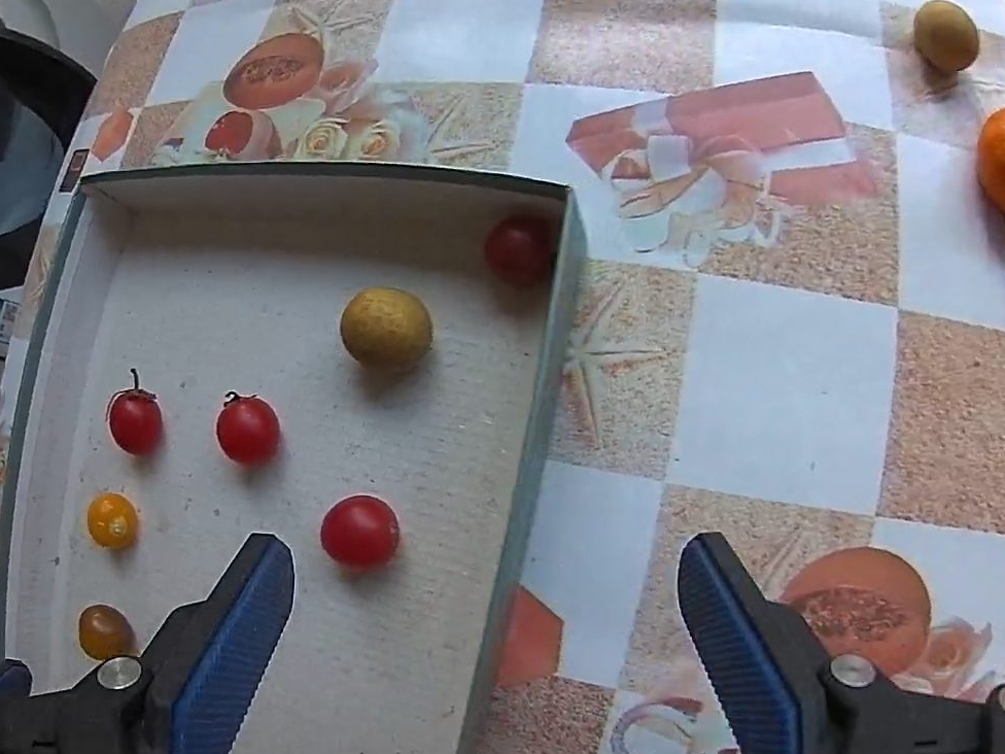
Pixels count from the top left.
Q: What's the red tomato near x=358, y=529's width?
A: 0.9 inches.
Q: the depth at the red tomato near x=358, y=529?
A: 6.9 inches.
